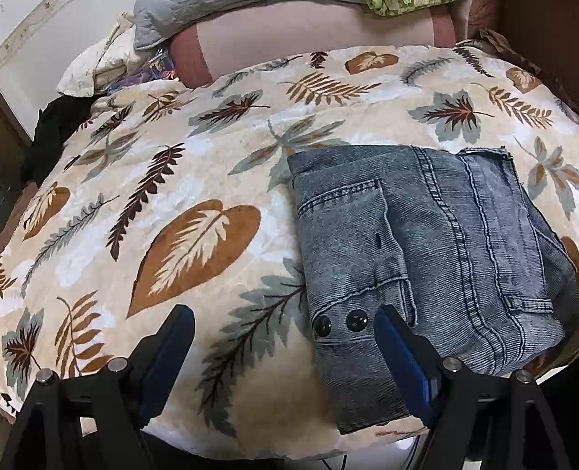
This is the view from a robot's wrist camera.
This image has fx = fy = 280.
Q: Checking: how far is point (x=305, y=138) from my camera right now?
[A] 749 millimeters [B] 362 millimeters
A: [B] 362 millimeters
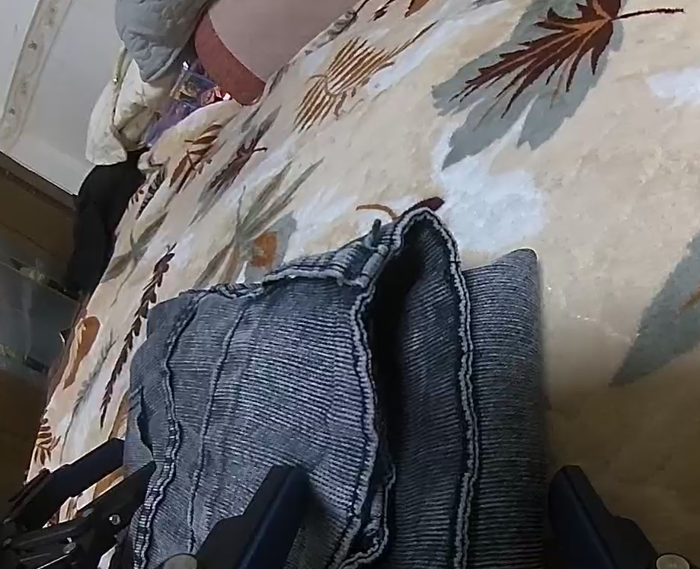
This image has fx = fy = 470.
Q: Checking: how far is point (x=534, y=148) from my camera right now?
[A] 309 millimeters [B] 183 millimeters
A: [B] 183 millimeters
